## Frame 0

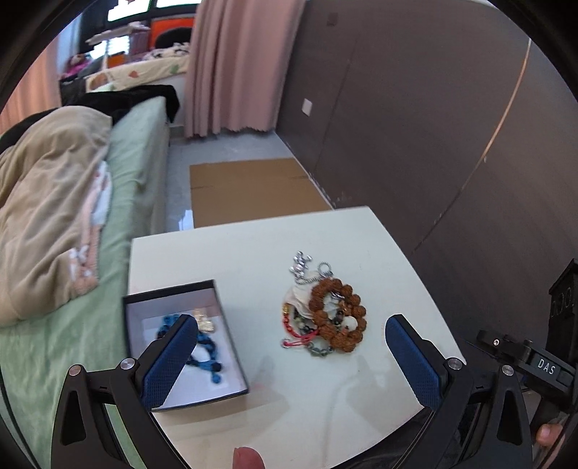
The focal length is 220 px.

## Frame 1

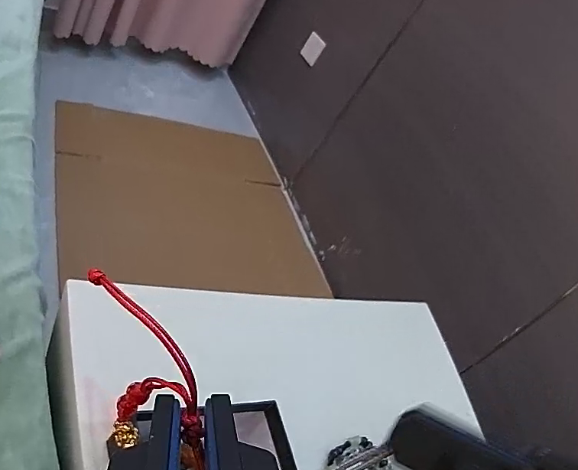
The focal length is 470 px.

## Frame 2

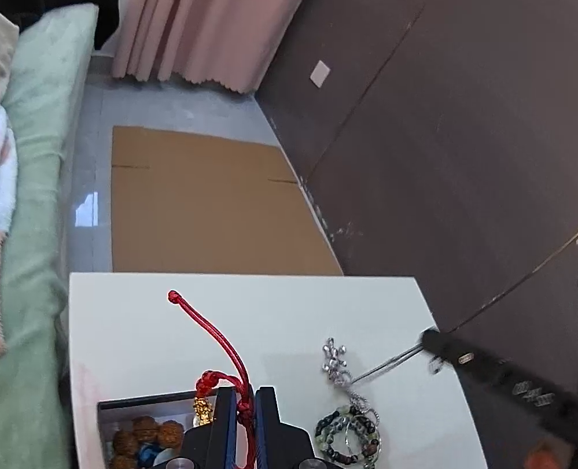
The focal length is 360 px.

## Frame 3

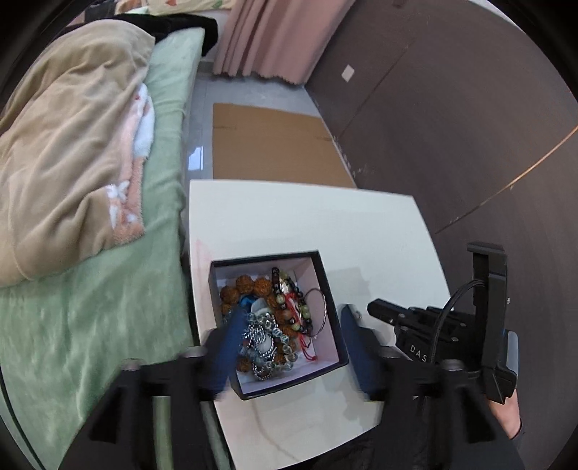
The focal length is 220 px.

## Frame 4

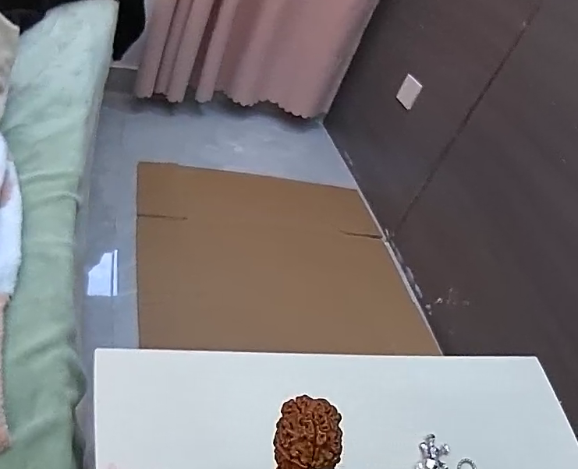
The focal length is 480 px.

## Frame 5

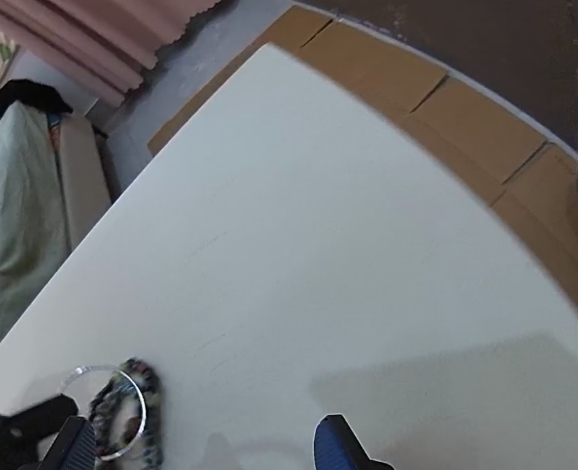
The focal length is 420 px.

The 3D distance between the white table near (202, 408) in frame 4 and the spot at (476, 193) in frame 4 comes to 94.1 cm.
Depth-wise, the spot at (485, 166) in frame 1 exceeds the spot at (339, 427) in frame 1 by 52.7 cm.
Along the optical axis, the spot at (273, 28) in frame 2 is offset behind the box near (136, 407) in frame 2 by 119.2 cm.
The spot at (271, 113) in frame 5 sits 25.7 cm from the camera.
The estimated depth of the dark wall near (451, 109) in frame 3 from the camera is 52.3 cm.
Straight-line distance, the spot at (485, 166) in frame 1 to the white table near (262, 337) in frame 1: 71.0 cm.
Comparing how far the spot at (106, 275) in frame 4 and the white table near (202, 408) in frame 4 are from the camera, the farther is the spot at (106, 275) in frame 4.
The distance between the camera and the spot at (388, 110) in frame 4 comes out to 145.3 cm.
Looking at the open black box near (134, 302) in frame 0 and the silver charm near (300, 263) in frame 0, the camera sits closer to the open black box.
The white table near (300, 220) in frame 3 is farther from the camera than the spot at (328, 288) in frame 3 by 9.2 cm.
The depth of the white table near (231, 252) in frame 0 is 30.9 cm.
